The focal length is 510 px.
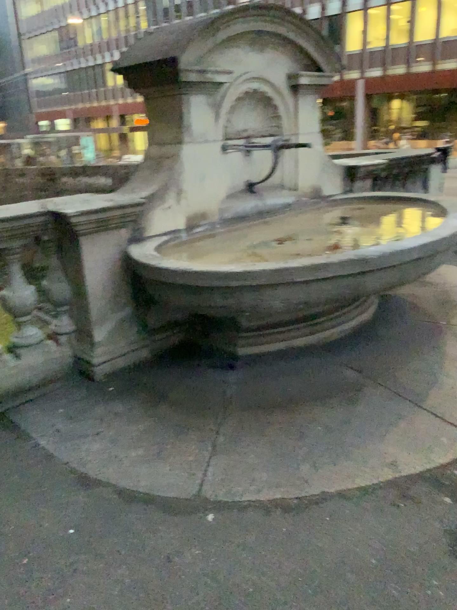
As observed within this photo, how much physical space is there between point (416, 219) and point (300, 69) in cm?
159

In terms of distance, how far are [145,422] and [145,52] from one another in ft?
7.69

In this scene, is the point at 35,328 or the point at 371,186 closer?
the point at 35,328

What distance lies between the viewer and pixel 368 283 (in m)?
2.82

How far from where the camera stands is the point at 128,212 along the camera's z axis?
3.13 meters

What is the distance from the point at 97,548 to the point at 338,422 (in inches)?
51.1

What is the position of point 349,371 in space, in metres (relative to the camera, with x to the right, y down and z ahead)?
(0.75, 0.45, 3.09)

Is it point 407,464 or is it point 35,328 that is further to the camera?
point 35,328

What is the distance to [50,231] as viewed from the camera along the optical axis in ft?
9.58

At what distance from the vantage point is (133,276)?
325 cm

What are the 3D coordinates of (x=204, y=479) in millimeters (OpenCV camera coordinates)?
(-100, 790, 2219)

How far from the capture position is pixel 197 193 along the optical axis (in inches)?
138

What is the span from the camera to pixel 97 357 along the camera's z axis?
314 centimetres

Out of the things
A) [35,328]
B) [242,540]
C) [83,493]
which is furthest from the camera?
[35,328]

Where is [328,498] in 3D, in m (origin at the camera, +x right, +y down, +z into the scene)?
(0.41, 0.82, 2.08)

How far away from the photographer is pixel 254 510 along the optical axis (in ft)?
6.68

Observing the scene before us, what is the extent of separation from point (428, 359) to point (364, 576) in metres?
1.81

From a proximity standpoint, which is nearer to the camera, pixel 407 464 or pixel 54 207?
pixel 407 464

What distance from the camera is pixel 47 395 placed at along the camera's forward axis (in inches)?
118

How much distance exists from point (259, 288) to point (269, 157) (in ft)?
6.18

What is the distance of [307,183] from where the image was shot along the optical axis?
439 centimetres

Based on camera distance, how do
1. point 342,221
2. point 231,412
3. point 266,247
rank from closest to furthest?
1. point 231,412
2. point 266,247
3. point 342,221

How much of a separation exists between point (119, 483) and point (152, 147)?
227cm
